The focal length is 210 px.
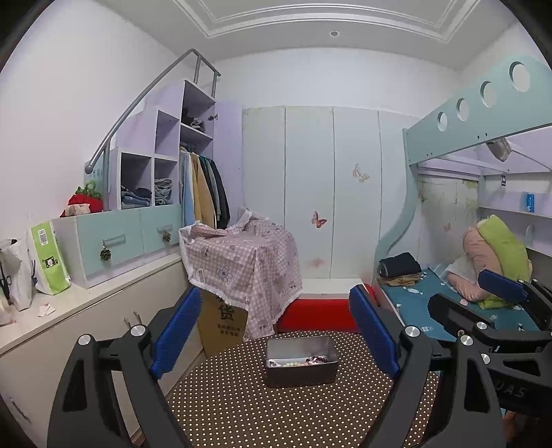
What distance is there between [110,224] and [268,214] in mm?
1246

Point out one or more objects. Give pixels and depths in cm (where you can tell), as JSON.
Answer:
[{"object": "pink checked cloth", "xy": [242, 262], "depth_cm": 103.8}, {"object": "grey metal tin", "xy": [301, 362]}]

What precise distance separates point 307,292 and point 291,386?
1.189 m

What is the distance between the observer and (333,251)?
68.45 inches

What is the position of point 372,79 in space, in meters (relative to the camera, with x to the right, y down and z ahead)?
(0.862, -1.372, 1.429)

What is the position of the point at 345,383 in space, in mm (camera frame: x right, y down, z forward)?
(144, 320, 349)

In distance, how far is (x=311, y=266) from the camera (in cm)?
179.0

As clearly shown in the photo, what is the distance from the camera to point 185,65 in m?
1.532

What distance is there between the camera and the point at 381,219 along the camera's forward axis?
1620 millimetres

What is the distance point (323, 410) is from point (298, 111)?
6.196ft

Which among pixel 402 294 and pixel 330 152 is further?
pixel 330 152

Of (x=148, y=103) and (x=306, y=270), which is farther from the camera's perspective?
(x=306, y=270)

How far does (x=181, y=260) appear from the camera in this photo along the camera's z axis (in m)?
1.120

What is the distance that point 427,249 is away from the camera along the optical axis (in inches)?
61.39

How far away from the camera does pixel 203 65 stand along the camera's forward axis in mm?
1643

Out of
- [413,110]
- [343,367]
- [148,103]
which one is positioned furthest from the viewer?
[413,110]

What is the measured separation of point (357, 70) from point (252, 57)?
101.7 cm

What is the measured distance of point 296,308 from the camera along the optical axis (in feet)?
4.841
